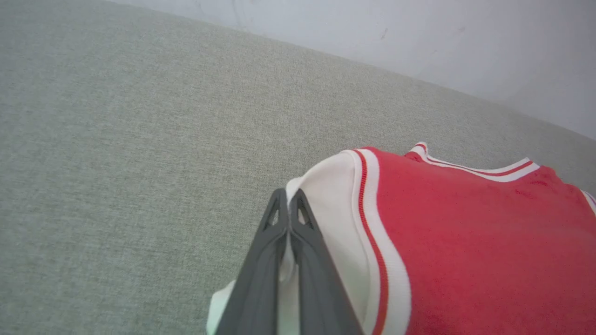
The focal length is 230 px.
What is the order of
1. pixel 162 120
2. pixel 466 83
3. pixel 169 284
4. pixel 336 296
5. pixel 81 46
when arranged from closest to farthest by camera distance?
pixel 336 296 → pixel 169 284 → pixel 162 120 → pixel 81 46 → pixel 466 83

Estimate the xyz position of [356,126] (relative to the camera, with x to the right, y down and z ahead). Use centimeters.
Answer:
(5.7, -3.3, 21.7)

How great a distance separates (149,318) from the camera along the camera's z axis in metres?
0.108

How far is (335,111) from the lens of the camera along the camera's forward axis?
0.731 feet

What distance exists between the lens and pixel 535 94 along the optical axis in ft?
1.606

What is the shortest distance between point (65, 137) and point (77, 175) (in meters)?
0.035

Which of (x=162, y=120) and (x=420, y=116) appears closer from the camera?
(x=162, y=120)

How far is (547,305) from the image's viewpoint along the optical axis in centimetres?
13.7

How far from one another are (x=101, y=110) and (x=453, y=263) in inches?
10.39

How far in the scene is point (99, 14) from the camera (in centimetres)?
24.8

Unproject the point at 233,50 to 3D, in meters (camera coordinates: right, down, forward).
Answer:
(-0.070, -0.123, 0.254)

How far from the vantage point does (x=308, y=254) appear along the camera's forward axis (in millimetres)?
68

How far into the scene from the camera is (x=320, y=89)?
0.242m

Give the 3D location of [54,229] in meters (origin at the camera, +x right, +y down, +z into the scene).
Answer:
(-0.131, 0.037, 0.118)

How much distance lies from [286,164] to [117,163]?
111 mm

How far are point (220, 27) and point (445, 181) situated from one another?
0.301 meters

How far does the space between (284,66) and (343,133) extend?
0.109m

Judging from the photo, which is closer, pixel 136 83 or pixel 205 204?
pixel 205 204

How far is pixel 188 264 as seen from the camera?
0.123 metres

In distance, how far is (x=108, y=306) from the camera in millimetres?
107

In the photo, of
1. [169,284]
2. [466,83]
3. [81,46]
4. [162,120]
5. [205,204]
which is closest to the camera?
[169,284]

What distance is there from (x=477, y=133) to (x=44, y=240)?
386mm

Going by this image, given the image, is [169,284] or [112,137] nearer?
[169,284]
